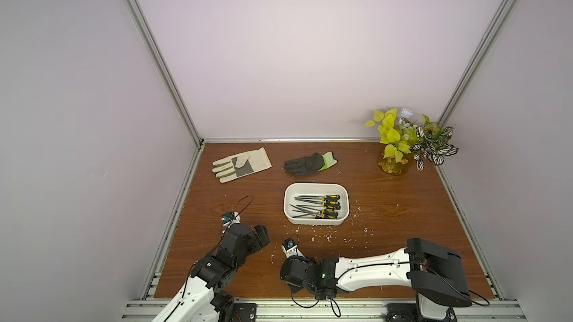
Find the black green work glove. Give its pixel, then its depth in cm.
(310, 164), 112.7 cm
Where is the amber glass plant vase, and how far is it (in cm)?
(388, 165), 109.7 cm
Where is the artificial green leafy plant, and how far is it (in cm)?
(397, 141), 94.1 cm
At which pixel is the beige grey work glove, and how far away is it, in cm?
(227, 168), 112.5 cm
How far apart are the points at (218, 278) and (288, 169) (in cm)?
61.0
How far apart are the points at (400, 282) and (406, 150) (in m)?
0.559
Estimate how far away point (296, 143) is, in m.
1.243
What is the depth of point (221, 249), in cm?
62.7
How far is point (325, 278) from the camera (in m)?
0.583
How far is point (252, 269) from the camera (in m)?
0.848
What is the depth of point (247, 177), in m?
1.105
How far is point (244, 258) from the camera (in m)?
0.684
